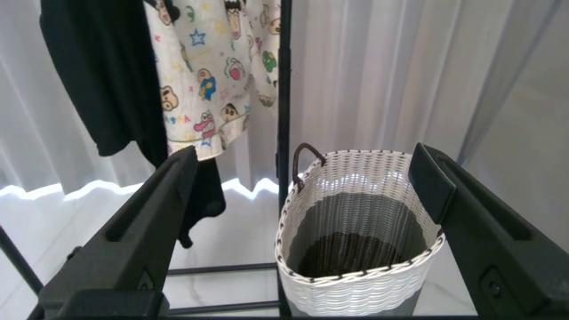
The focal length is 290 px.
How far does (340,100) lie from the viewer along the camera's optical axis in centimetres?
137.6

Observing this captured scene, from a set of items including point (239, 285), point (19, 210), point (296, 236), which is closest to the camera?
point (296, 236)

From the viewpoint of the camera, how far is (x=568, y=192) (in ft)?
3.062

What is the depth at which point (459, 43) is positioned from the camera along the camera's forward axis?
1200 mm

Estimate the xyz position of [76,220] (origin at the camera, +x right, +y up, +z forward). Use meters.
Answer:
(-0.851, -0.243, 1.171)

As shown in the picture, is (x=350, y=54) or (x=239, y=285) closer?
(x=239, y=285)

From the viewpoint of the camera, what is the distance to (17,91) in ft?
3.698

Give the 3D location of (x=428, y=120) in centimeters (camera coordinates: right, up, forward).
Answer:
(72.8, 20.4, 143.7)

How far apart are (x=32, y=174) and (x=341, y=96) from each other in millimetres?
1485

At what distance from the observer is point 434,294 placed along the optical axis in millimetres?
991

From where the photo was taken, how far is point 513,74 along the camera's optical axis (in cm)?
114.7

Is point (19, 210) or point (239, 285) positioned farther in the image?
point (19, 210)

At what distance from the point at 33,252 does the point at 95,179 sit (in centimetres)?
46.0

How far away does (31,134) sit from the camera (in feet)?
4.023

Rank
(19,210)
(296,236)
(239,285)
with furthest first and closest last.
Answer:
(19,210) → (239,285) → (296,236)

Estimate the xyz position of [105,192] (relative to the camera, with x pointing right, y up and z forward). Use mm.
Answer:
(-822, -145, 1322)

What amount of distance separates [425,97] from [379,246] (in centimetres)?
80.0

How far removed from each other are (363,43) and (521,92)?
64.2 centimetres

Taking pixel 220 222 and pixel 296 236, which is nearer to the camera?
pixel 296 236

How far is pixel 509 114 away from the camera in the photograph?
1.142m

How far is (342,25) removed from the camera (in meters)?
1.187

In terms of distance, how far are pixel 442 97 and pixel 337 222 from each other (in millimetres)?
858

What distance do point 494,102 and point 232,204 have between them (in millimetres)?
1221
